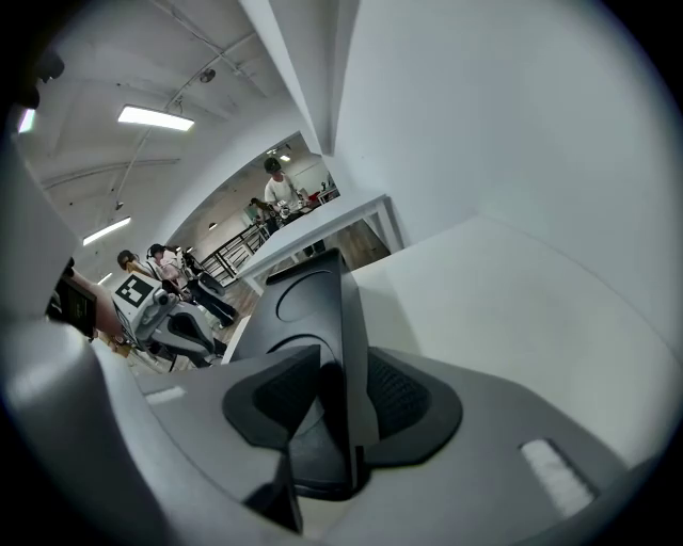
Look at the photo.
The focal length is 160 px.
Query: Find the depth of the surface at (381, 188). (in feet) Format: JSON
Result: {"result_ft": 3}
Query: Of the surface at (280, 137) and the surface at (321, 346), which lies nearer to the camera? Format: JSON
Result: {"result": "surface at (321, 346)"}
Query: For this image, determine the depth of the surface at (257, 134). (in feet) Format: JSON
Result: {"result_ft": 8}
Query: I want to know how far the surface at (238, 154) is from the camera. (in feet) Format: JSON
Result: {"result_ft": 8}
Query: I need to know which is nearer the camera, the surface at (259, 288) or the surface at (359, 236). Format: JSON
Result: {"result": "surface at (259, 288)"}
